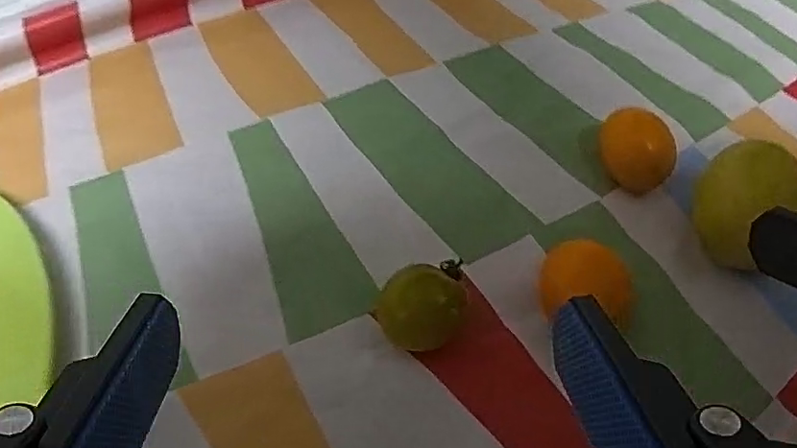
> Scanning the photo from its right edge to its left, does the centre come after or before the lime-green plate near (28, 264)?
Before
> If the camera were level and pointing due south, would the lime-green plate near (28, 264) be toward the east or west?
East
